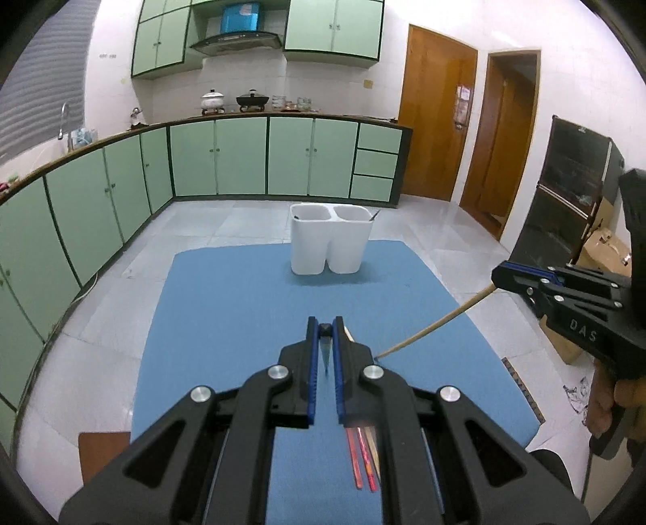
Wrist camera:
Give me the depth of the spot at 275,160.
193.7 cm
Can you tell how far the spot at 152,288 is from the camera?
108.5 cm
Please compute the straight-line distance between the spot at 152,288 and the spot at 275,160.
141.1 cm
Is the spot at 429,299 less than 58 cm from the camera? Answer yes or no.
Yes
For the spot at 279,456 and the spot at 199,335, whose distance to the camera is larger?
The spot at 199,335
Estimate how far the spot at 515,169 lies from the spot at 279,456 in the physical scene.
362.2 cm
